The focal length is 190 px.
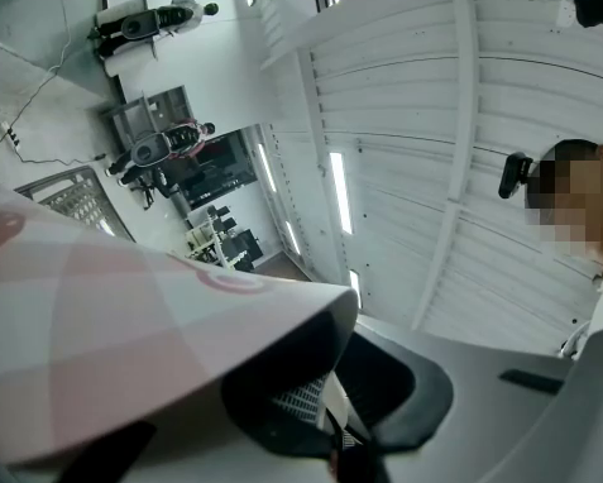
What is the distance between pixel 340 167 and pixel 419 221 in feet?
3.669

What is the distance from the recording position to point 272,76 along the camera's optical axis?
2693 millimetres

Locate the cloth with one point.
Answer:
(73, 316)

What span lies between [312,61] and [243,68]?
4.400 ft

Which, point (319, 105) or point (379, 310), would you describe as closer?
point (319, 105)

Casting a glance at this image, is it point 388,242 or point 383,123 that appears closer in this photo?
point 383,123

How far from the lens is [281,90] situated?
273.5 centimetres

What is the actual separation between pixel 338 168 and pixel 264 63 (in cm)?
231.5

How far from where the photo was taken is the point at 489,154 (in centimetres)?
97.6

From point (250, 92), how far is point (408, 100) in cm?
268.1

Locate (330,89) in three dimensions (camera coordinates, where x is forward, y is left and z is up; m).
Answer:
(1.951, -0.316, 1.910)

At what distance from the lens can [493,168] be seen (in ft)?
3.288

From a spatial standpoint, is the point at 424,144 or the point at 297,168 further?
the point at 297,168

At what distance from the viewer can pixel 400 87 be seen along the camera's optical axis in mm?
1289

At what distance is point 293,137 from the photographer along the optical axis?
10.520ft

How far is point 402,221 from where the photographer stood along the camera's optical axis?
7.094 feet

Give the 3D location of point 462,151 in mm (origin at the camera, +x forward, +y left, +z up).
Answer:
(1054, -1211, 679)

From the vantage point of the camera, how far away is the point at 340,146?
237.8 centimetres
